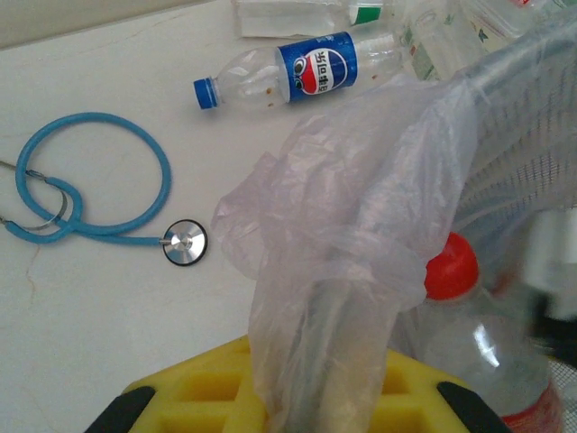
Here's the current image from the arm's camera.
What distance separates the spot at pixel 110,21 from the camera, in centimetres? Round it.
about 46 centimetres
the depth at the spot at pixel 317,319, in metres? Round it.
about 0.06 metres
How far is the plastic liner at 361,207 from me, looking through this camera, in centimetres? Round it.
about 7 centimetres
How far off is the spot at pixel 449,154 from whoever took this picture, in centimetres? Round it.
about 8 centimetres
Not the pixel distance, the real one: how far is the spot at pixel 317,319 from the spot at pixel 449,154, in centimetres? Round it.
about 5 centimetres
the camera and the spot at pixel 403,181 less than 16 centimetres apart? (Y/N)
Y
